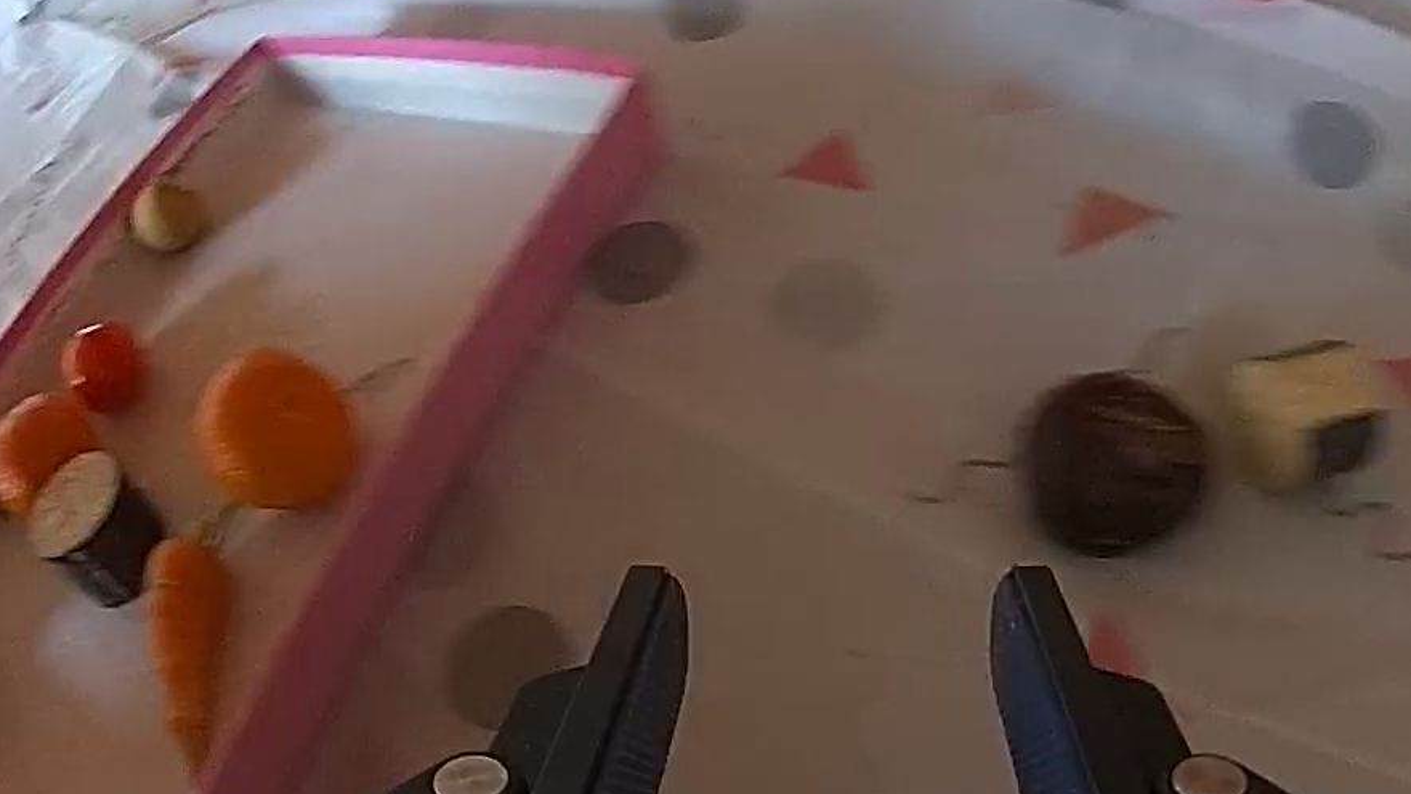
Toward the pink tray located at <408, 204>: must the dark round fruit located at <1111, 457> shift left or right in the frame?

left

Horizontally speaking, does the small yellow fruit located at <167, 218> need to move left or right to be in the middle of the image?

right

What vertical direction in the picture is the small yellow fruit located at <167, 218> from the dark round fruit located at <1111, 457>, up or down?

up

